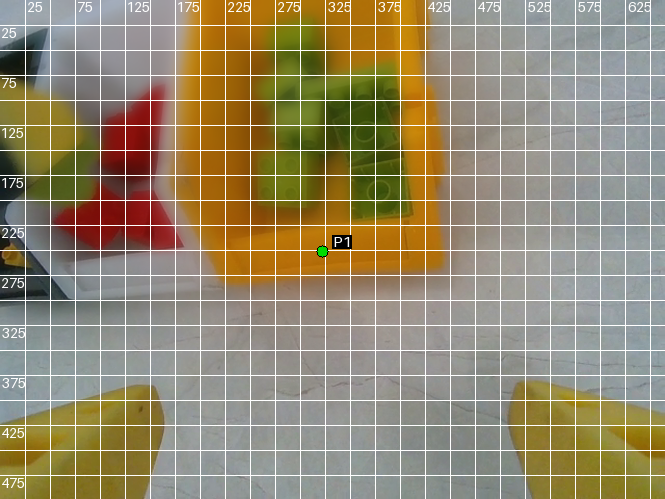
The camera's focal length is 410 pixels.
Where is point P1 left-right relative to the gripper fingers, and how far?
0.4 cm to the left
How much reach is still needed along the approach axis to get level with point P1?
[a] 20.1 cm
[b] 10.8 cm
b
